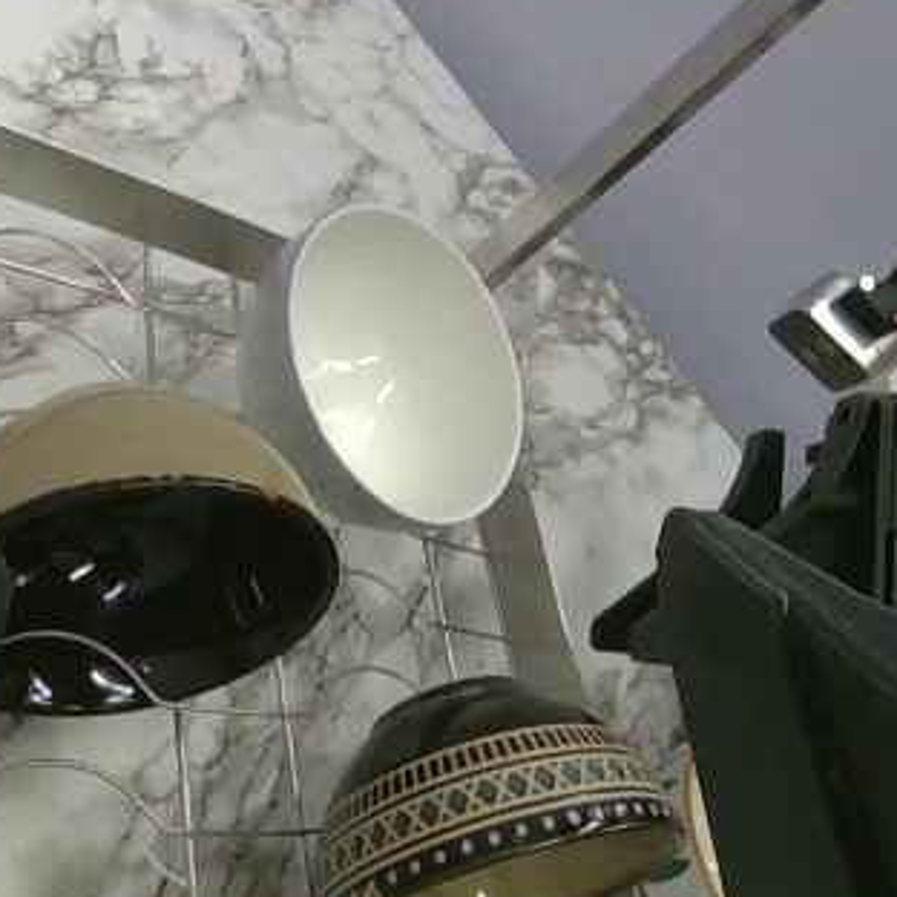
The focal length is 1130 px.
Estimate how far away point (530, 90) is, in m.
0.851
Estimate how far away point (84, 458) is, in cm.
26.8
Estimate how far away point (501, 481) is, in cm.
41.3
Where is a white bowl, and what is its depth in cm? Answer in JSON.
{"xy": [378, 357], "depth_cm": 42.6}
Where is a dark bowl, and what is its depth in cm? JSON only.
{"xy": [493, 812], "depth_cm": 29.6}
